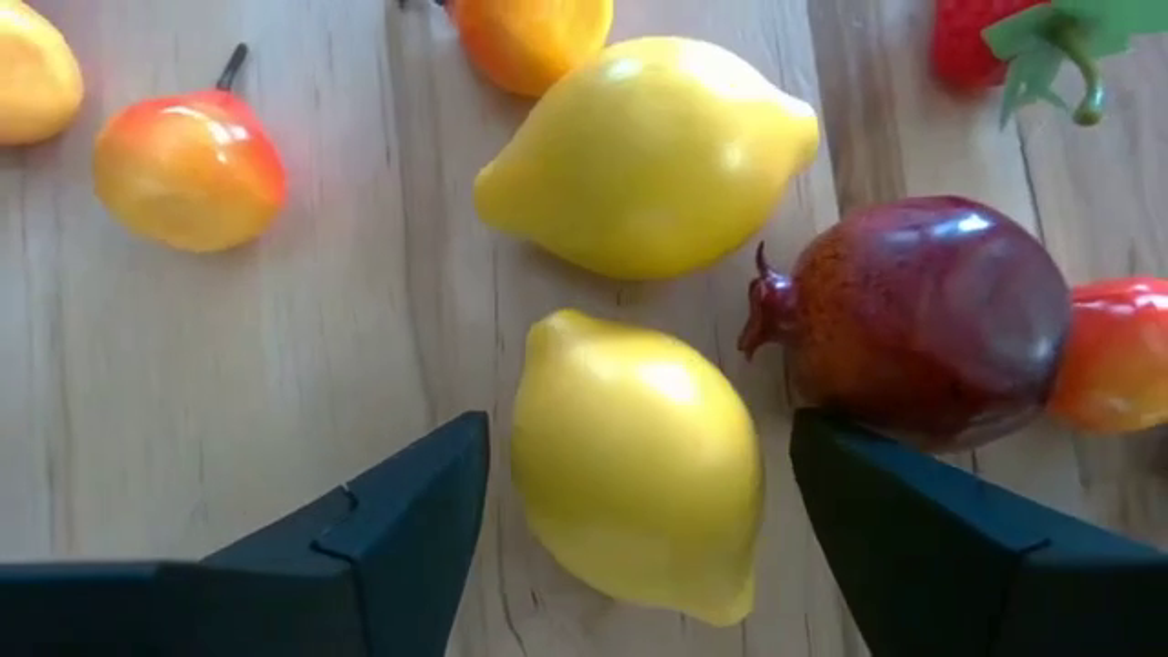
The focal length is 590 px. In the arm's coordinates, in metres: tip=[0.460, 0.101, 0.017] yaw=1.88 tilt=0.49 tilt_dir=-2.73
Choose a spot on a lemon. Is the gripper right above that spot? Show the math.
Lemon: pixel (636, 462)
Where the gripper would land: (652, 427)
Gap right in the picture ≈ -0.003 m
Gap up in the picture ≈ -0.004 m
Picture right, in the arm's axes = (cos(yaw), sin(yaw)) = (cos(1.88), sin(1.88)) = (-0.304, 0.953)
Picture up, in the arm's axes = (-sin(yaw), cos(yaw)) = (-0.953, -0.304)
Move = gap right · picture right + gap up · picture up = -0.003 · (-0.304, 0.953) + (-0.004) · (-0.953, -0.304) = (0.005, -0.002) m
Goal = tip + move = (0.460, 0.101) + (0.005, -0.002) = (0.465, 0.099) m
Distance to move = √(0.005² + (-0.002)²) = 0.005 m
Lined up (within 0.02 m)? 0.005 < 0.02, so yes
